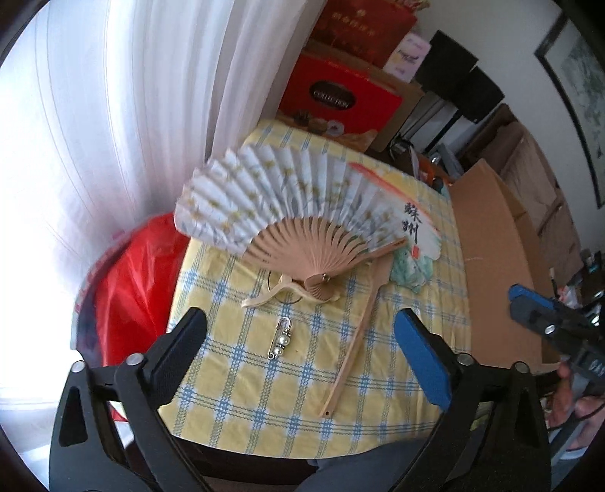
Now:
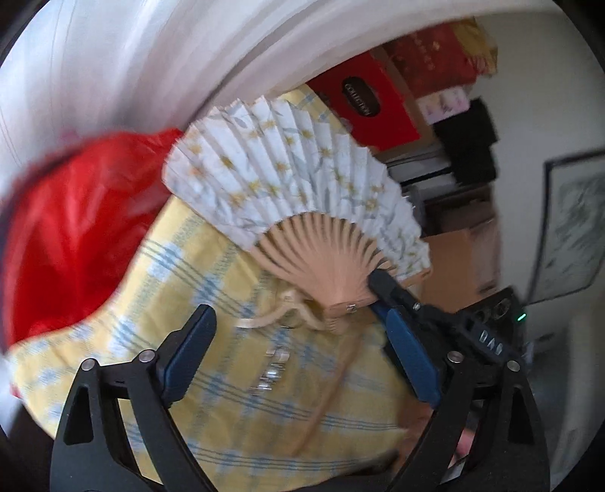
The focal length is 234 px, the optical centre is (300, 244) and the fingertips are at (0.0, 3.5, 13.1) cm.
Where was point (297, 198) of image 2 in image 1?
[269, 213]
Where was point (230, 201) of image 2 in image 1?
[223, 228]
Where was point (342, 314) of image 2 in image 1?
[317, 283]
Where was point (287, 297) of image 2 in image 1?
[280, 281]
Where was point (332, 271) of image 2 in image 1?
[307, 256]
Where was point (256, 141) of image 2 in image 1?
[231, 183]
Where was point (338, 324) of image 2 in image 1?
[319, 291]
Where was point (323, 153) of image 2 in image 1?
[286, 172]
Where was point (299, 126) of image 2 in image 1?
[262, 160]
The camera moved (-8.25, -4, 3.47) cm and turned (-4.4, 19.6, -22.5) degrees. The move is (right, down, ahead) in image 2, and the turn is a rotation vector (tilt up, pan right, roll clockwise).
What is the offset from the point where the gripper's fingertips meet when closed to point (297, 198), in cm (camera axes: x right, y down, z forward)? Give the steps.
Match in image 1: (269, 213)
Lens distortion: small
Corrected for the turn = (269, 213) rotated by (4.4, -19.6, 22.5) degrees = (202, 163)
Disparity in x = 202 - 297 = -95 px
Pixels from centre = 202 - 300 = -98 px
Depth = (focal length · move right - pixels from centre · move ahead) / disparity = (234 · (-8.25) - (-98) · 3.47) / (-95) = (-1930.5 - (-340.06)) / (-95) = -1590.44 / (-95) = 16.7 cm
Right of the camera = (x - centre x) · depth / focal length = (297 - 300) · 16.7 / 234 = -0.2 cm
Down from the camera = (y - centre y) · depth / focal length = (198 - 244) · 16.7 / 234 = -3.3 cm
Offset = (right, down, depth) - fingertips = (-0.2, -3.3, 16.7) - (0.0, 3.5, 13.1) = (-0.2, -6.8, 3.6) cm
Is that point where the fingertips would close? no
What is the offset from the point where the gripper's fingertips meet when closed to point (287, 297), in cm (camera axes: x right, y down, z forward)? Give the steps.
Match in image 1: (280, 281)
Lens distortion: small
Corrected for the turn = (280, 281) rotated by (4.4, -19.6, 22.5) degrees = (185, 238)
Disparity in x = 185 - 287 = -102 px
Pixels from centre = 185 - 300 = -115 px
Depth = (focal length · move right - pixels from centre · move ahead) / disparity = (234 · (-8.25) - (-115) · 3.47) / (-102) = (-1930.5 - (-399.05)) / (-102) = -1531.45 / (-102) = 15.0 cm
Right of the camera = (x - centre x) · depth / focal length = (287 - 300) · 15.0 / 234 = -0.8 cm
Down from the camera = (y - centre y) · depth / focal length = (297 - 244) · 15.0 / 234 = 3.4 cm
Offset = (right, down, depth) - fingertips = (-0.8, 3.4, 15.0) - (0.0, 3.5, 13.1) = (-0.8, -0.1, 1.9) cm
Is that point where the fingertips would close? no
